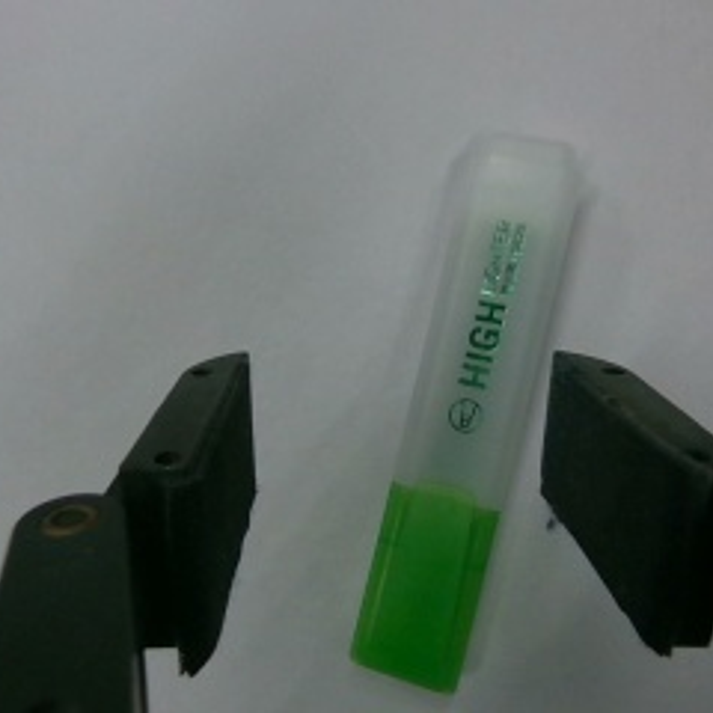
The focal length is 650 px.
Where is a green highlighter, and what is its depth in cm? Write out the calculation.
Position in the image: (506, 212)
Edge pixels: (414, 399), (524, 422)
Apparent span = sqrt((524 - 414)**2 + (422 - 399)**2) = 112 px
True span ~ 2.5 cm
Depth = focal length * true span / apparent span = 650 * 2.5 / 112 = 14.5 cm
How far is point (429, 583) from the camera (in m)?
0.139
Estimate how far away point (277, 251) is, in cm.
16.6
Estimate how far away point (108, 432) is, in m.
0.170
